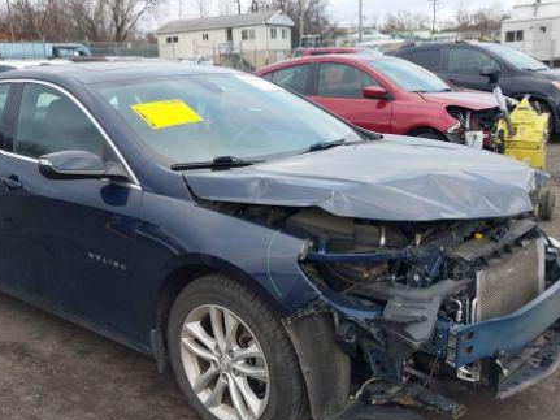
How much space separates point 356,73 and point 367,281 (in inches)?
249

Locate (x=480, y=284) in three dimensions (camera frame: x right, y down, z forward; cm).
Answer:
(83, 31, 285)

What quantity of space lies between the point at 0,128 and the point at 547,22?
32.9 m

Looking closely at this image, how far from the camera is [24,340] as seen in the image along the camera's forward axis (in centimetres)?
419

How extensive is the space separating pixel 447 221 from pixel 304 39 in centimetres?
6023

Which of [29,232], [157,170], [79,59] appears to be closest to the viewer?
[157,170]

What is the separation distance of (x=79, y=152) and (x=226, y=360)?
1.24 metres

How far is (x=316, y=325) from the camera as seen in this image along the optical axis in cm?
270

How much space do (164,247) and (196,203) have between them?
262 mm

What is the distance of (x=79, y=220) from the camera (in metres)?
3.50

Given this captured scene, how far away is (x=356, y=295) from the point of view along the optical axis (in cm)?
278

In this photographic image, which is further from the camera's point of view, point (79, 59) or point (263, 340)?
point (79, 59)

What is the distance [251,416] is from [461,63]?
10.4 meters

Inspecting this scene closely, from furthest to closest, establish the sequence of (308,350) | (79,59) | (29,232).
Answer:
(79,59) → (29,232) → (308,350)

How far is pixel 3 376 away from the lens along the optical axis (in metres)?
3.71

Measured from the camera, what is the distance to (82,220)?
11.4ft

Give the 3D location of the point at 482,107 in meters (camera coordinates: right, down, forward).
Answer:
(2.33, -1.18, 8.03)

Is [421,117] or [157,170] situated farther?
[421,117]

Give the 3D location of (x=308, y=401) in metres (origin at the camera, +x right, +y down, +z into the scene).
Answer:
(0.12, 0.80, 2.82)

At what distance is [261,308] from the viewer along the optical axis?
2804mm

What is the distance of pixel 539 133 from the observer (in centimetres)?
752
